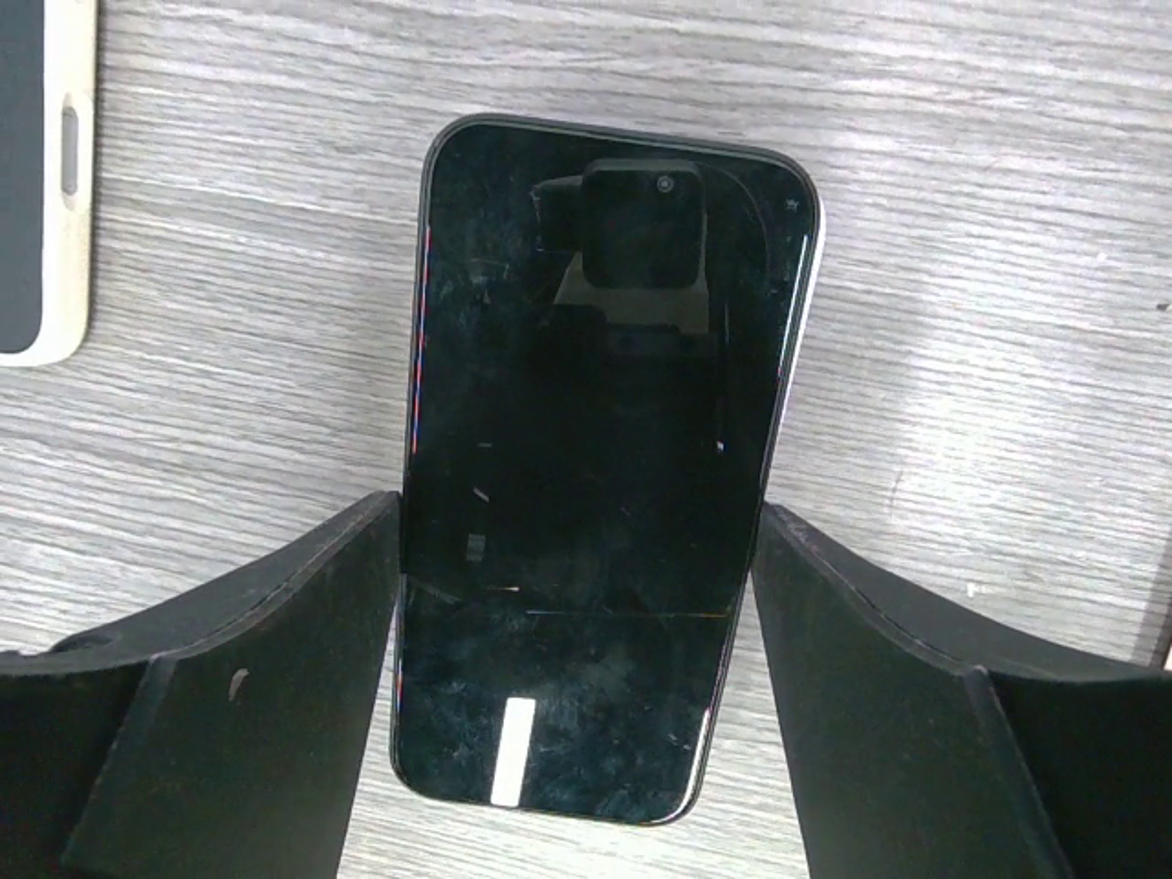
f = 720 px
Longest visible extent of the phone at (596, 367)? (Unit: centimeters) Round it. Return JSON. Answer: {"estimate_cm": 14}
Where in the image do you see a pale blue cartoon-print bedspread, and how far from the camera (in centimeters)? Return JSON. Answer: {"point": null, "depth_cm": null}
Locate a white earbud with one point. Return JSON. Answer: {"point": null}
